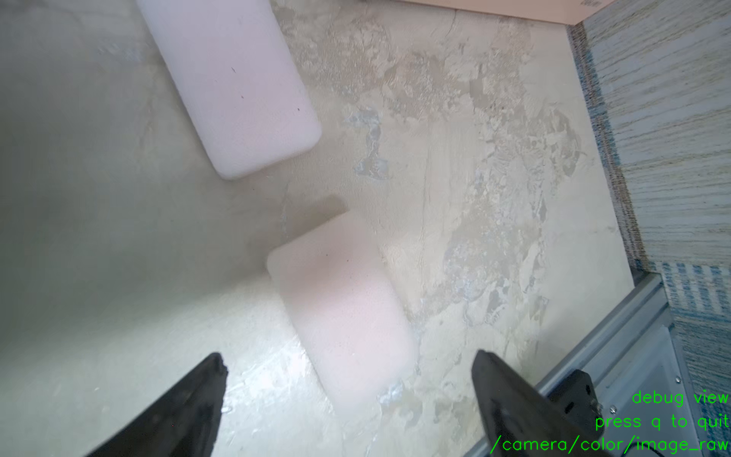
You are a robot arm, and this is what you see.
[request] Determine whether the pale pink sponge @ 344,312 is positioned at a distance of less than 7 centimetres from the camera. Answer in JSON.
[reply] {"answer": false}
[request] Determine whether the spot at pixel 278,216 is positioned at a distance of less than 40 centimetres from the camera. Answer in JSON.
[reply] {"answer": true}
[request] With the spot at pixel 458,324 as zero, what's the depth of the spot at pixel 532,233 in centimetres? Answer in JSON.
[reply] {"answer_cm": 4.3}
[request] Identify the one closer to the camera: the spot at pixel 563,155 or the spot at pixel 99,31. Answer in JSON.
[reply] {"answer": "spot at pixel 99,31"}
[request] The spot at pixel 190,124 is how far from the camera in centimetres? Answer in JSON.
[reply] {"answer_cm": 15.4}
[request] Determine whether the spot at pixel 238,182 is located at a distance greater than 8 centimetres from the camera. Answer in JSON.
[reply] {"answer": true}
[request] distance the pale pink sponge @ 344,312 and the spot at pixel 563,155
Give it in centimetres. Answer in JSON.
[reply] {"answer_cm": 31.1}
